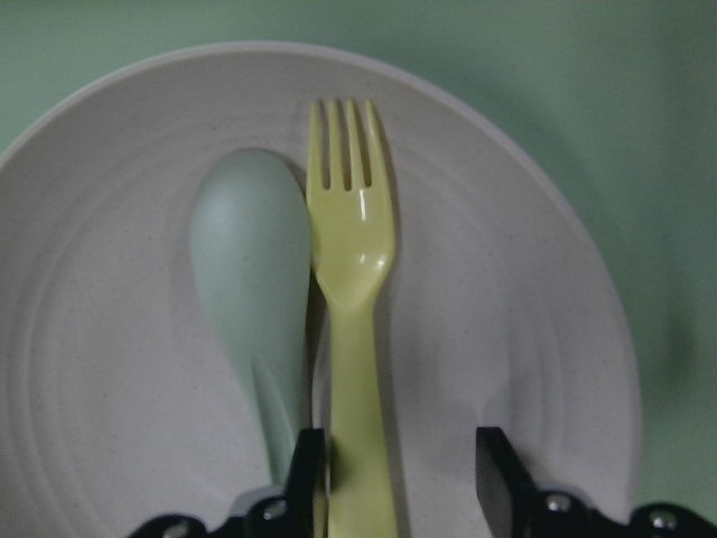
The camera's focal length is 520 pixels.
<question>Is distance camera to the surface at (x=285, y=170) smaller than 10 centimeters?</question>
<answer>No.</answer>
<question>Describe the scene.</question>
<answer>A pale yellow fork and a muted green spoon-like utensil lie side by side on a light, round plate. The plate rests on a green surface, and the dark fingers of a gripper reach in from the bottom edge.</answer>
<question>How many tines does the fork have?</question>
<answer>The fork has four tines.</answer>
<question>How far apart are the plate at pixel (x=504, y=315) and the spoon at pixel (x=249, y=258) in real space, point to point? Report lengths in cm.</question>
<answer>7.4</answer>
<question>I'd like the distance from the camera to the plate at pixel (x=504, y=315). Report lengths in cm.</question>
<answer>14.9</answer>
<question>Range to the spoon at pixel (x=249, y=258)? Report lengths in cm.</question>
<answer>14.6</answer>
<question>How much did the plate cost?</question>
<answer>Can't tell from the photo.</answer>
